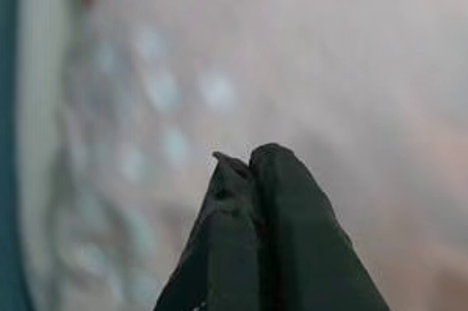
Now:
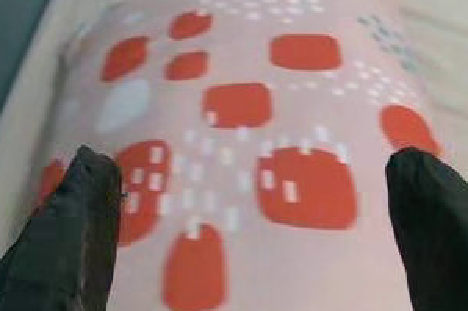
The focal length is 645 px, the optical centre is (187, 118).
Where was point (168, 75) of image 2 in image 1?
out of view
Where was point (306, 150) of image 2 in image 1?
out of view
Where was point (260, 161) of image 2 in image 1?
out of view
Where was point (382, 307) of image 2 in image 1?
out of view
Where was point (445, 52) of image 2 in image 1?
out of view
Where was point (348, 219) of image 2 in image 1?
out of view
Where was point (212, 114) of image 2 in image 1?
out of view
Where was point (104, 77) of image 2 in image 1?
out of view
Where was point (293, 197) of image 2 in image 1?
out of view
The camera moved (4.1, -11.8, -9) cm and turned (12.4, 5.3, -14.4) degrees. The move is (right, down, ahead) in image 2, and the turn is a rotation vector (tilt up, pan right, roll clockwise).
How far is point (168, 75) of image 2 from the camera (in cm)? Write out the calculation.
Match in image 1: out of view, so can't triangulate
Estimated depth: about 50.5 cm
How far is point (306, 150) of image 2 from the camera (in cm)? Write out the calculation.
Match in image 1: out of view, so can't triangulate
Estimated depth: about 41.4 cm
